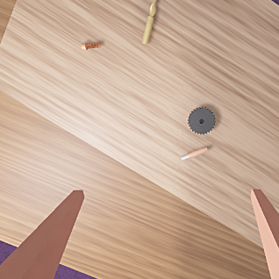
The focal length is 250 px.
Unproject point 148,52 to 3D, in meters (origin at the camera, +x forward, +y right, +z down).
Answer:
(0.368, 0.016, -0.127)

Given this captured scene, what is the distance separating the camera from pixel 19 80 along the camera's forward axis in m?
0.43

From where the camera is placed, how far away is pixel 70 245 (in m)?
0.49

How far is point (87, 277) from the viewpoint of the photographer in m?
1.40

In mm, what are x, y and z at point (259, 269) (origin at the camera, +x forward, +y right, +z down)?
(414, 215, 235)

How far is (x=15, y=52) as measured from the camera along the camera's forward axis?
1.377ft

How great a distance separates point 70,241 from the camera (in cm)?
49.2

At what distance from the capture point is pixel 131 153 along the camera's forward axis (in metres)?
0.42

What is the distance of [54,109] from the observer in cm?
42.9

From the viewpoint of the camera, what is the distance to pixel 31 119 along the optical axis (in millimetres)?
444

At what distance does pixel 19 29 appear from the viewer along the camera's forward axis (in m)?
0.41

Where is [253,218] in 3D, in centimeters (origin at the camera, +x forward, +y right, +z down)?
(39.3, 19.2, 13.5)
